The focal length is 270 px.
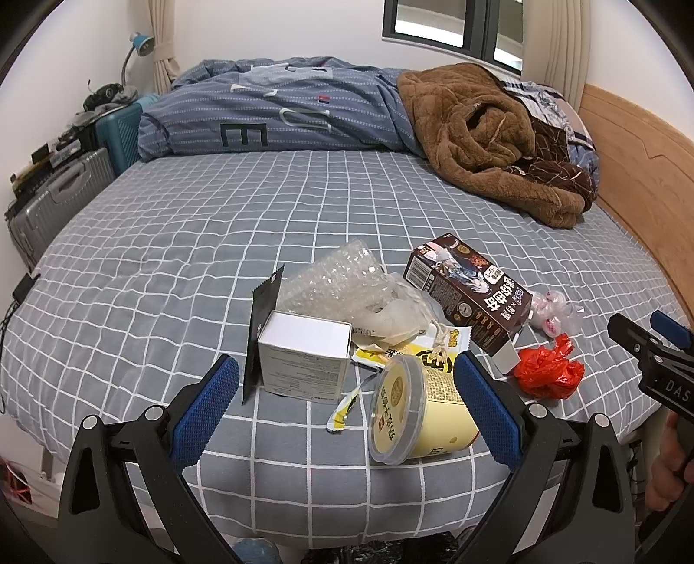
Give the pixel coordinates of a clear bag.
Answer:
(551, 310)

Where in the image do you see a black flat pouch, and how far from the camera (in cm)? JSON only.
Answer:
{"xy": [261, 305], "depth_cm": 18.8}

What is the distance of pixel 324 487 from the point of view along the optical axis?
0.17 m

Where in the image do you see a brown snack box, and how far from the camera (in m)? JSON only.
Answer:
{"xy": [469, 295], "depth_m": 0.273}

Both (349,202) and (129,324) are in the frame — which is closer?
(129,324)

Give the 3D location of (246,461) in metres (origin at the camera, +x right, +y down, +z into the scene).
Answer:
(-0.082, 0.147, 0.177)

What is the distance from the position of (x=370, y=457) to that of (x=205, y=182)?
665 mm

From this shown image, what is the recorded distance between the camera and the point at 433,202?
546 millimetres

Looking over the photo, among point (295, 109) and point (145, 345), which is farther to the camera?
point (295, 109)

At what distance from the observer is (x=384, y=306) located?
0.851 feet

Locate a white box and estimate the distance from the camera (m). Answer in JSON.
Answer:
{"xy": [304, 360], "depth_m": 0.197}

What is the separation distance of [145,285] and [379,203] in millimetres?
443

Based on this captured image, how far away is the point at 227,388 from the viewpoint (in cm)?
9.6

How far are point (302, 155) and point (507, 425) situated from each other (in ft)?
2.61

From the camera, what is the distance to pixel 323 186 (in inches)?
21.95

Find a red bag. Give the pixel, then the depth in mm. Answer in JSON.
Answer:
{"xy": [549, 373], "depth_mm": 195}

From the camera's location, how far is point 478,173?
0.59m

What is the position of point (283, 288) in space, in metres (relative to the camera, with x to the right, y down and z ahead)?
(-0.060, 0.003, 0.256)

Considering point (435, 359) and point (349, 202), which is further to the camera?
point (349, 202)

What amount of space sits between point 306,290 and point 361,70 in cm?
93.9

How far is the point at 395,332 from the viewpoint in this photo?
251mm

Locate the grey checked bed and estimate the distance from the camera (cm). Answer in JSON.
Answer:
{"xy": [174, 243], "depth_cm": 37.7}

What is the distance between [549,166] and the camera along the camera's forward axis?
0.55 m
